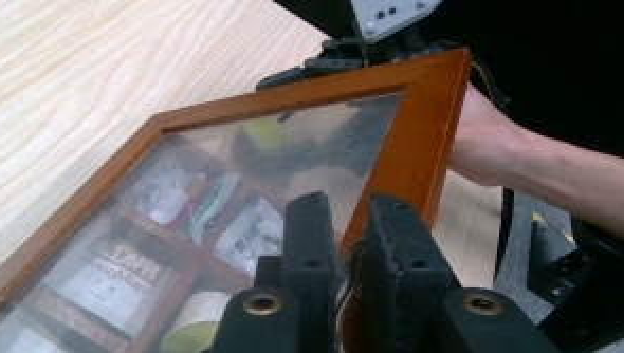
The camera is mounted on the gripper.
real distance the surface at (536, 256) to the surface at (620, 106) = 41 inches
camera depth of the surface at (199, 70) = 17 inches
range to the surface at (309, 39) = 21 inches
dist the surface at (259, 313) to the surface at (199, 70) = 15 inches
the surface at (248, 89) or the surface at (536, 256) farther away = the surface at (536, 256)
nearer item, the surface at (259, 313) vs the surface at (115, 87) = the surface at (259, 313)
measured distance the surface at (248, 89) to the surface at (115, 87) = 5 inches
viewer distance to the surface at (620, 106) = 24 inches
